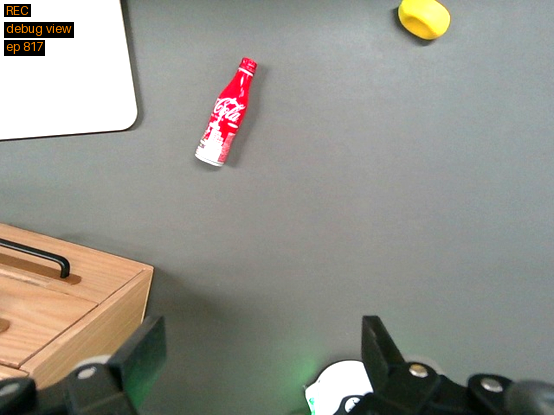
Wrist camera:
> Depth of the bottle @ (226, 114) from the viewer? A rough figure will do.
56 centimetres
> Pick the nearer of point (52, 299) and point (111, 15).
Point (52, 299)
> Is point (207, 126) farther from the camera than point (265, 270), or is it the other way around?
Point (265, 270)
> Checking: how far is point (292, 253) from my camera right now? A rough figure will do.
66 centimetres
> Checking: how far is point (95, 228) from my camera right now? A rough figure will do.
66 centimetres
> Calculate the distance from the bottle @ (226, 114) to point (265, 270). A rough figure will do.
31 centimetres
